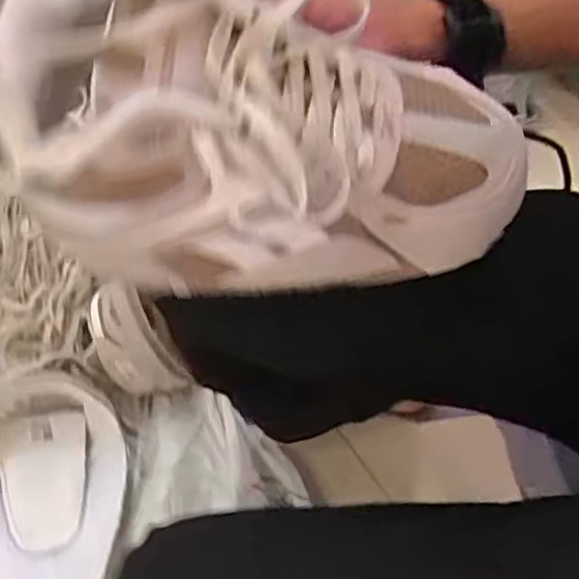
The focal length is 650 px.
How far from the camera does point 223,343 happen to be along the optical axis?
393mm

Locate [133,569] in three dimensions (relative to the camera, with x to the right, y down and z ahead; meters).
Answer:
(-0.075, 0.133, 0.310)

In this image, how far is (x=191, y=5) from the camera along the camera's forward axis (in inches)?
9.88

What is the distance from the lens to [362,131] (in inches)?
11.01

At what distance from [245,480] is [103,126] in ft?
1.639

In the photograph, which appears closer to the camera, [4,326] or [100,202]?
[100,202]

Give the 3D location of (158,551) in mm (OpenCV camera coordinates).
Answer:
(-65, 127, 316)

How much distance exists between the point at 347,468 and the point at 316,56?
0.500m

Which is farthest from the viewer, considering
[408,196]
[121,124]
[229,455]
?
[229,455]

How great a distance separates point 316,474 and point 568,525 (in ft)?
1.145

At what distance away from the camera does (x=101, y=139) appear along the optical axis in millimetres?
230

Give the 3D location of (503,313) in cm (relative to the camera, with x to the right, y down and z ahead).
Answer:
(12.9, 1.4, 41.9)

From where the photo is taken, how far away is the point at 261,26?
25.1 centimetres

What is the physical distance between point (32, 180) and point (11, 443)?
0.500 m

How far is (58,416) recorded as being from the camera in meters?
0.663

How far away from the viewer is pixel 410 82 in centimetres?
29.7

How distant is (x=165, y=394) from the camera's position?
68.1cm

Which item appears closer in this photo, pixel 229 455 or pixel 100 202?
pixel 100 202

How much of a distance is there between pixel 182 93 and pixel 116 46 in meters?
0.043

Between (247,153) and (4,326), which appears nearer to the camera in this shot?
(247,153)

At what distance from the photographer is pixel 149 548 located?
0.316m

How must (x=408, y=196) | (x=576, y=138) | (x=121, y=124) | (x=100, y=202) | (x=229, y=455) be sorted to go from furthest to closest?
(x=576, y=138) > (x=229, y=455) > (x=408, y=196) > (x=100, y=202) > (x=121, y=124)

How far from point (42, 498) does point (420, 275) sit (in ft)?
1.603
